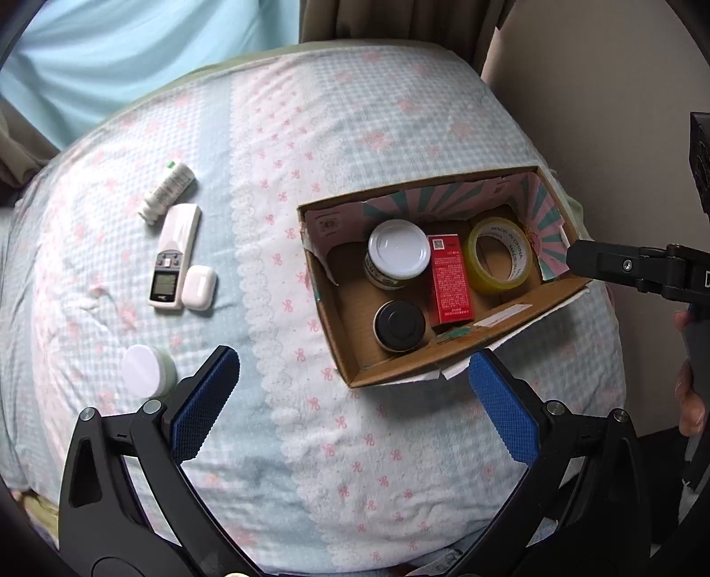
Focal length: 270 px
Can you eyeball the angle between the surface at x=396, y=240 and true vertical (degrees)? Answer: 85 deg
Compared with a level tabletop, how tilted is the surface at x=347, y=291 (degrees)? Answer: 5 deg
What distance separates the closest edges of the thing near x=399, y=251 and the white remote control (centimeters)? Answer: 23.5 cm
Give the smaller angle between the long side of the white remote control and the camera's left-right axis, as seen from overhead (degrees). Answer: 89 deg
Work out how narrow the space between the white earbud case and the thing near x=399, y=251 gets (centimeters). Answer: 19.0 cm
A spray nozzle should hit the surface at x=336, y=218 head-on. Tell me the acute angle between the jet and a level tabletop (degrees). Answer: 9 deg
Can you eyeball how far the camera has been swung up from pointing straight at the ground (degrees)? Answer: 14 deg
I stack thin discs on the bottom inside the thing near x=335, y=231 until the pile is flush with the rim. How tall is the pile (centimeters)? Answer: 9.3 cm
